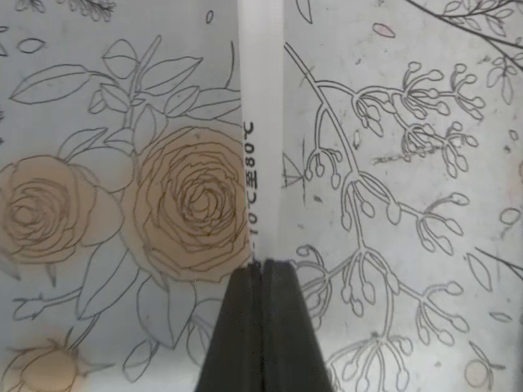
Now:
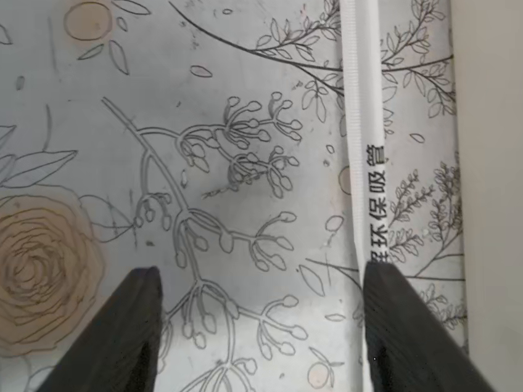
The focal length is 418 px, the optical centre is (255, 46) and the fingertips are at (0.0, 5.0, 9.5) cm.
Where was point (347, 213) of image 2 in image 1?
out of view
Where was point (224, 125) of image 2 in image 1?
[403, 90]
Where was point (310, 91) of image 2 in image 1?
[497, 68]
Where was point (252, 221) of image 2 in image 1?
[422, 196]
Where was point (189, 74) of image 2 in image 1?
[371, 31]
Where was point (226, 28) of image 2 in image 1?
out of view
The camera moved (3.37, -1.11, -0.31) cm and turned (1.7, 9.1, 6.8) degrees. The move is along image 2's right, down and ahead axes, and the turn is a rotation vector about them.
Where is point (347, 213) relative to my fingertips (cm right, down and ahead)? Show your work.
Same point in image 1: out of view, so can't triangulate
Depth by eye ≈ 13.4 cm
Right of the camera ≈ 2.9 cm
Down from the camera ≈ 5.0 cm
Offset = (right, down, depth) − fingertips = (2.9, 5.0, 13.4) − (0.0, 5.0, 9.5) = (2.9, 0.0, 3.9) cm
If I closed now, would that point be between the fingertips? no
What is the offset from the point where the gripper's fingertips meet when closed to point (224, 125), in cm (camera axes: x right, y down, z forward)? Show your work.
Same point in image 1: (403, 90)
Lens distortion: small
Corrected for the turn = (403, 90) rotated by (-1.7, -9.1, -6.8) degrees = (337, 87)
Shift in x = 337 − 224 = 113 px
Pixels from centre = 337 − 255 = 82 px
Depth = (focal length × move right − pixels from centre × move ahead) / shift = (418 × 3.37 − 82 × (-0.31)) / 113 = (1408.66 − (-25.42)) / 113 = 1434.08 / 113 = 12.7 cm
Right of the camera ≈ -0.9 cm
Down from the camera ≈ 2.2 cm
Offset = (right, down, depth) − fingertips = (-0.9, 2.2, 12.7) − (0.0, 5.0, 9.5) = (-0.9, -2.8, 3.2) cm
If I closed now, would that point be between the fingertips? no
